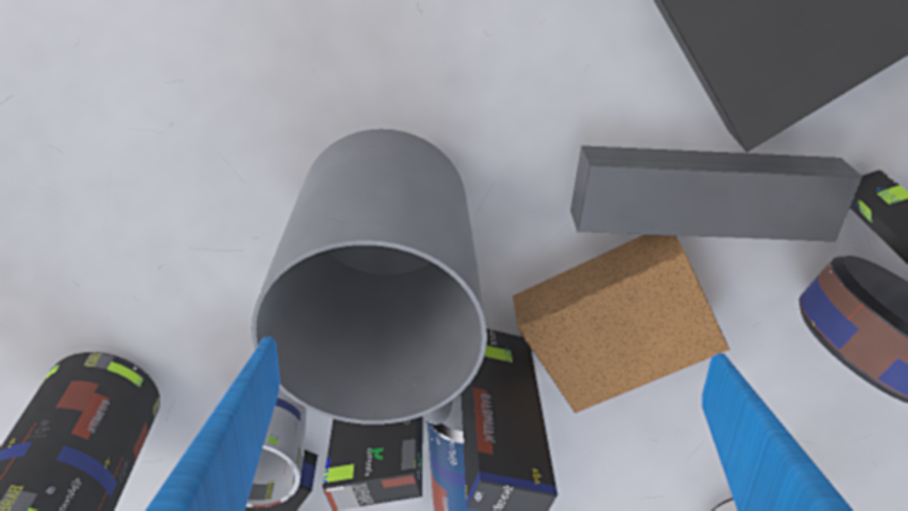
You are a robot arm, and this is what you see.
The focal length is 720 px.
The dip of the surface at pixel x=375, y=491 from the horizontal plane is 0 deg.
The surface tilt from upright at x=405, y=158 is 2 deg.
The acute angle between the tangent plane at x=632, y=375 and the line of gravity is 90 deg.
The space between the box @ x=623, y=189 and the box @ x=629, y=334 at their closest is 0.5 cm.
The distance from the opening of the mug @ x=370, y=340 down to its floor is 10.7 cm.
